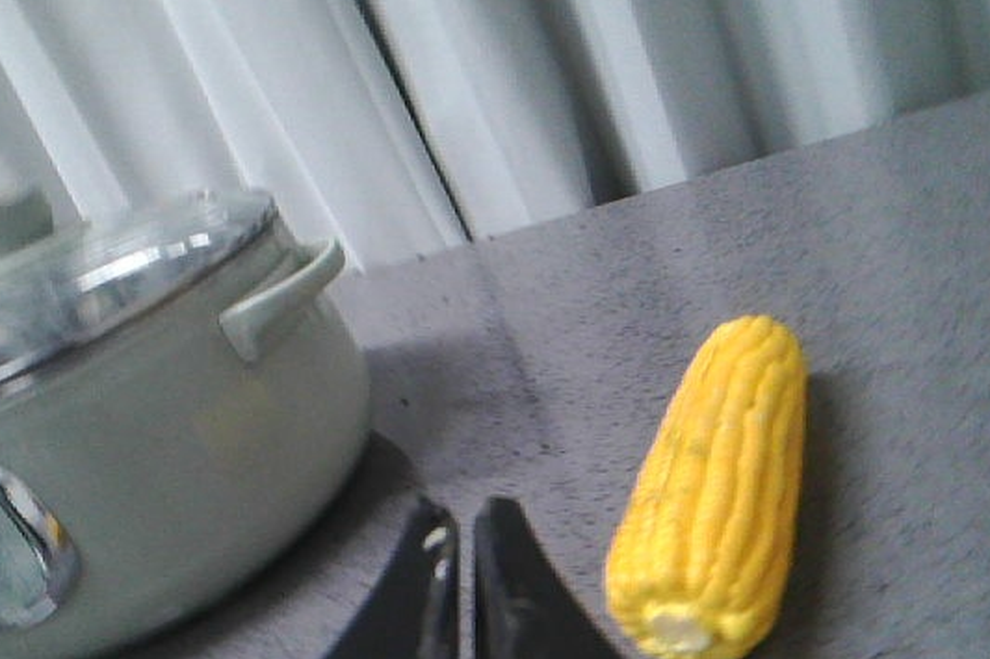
To center on the short bright yellow corn cob, the arm must translate right.
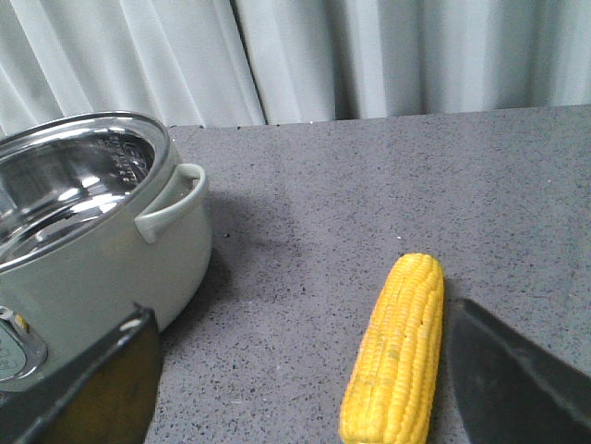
To center on the short bright yellow corn cob, the arm must translate right.
